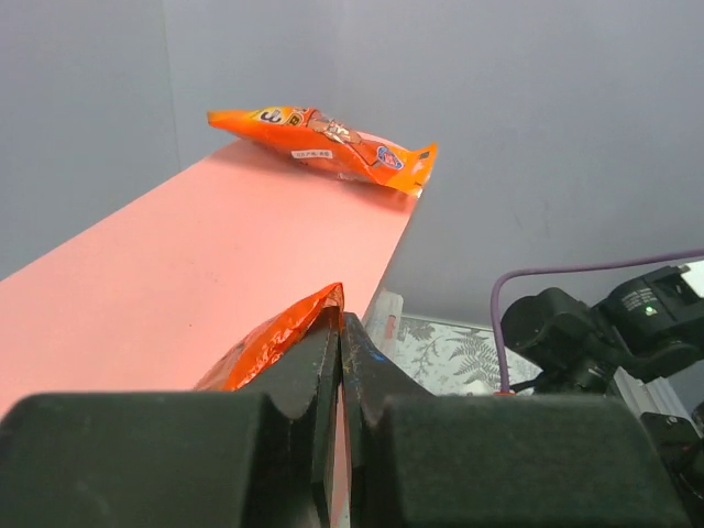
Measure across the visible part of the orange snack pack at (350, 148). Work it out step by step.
Actual size: about 17.6 cm
Edges: (219, 111), (430, 171)
Size in pixels = sqrt((430 - 219)^2 + (171 - 111)^2) = 219 px
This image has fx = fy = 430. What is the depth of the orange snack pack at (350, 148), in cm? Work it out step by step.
Depth = focal length * actual size / size in pixels = 430 * 17.6 / 219 = 34.6 cm
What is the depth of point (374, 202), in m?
0.32
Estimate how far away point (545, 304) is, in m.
0.39
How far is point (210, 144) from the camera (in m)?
0.67
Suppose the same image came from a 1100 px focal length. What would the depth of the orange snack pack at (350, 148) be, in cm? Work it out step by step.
Depth = focal length * actual size / size in pixels = 1100 * 17.6 / 219 = 88.4 cm
